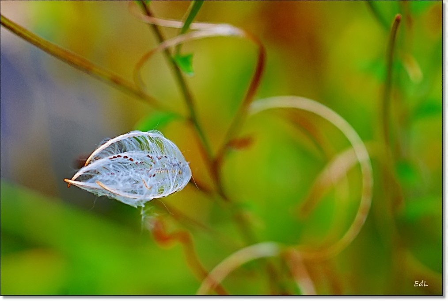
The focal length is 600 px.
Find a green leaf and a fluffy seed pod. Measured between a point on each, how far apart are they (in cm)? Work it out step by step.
Green leaf: pixel (155, 121), depth ~ 12.7 cm
Fluffy seed pod: pixel (134, 168), depth ~ 10.7 cm
Gap in the image plane ~ 1.0 cm
Depth gap = 12.7 - 10.7 = 2.0 cm
Distance = sqrt(gap in the image plane**2 + depth gap**2) = sqrt(1.0**2 + 2.0**2) = 2.2 cm
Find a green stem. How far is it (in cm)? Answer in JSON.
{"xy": [388, 80], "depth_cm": 13.1}
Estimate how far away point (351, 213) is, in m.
0.19
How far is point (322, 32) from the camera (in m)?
0.20
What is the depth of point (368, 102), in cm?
19.2
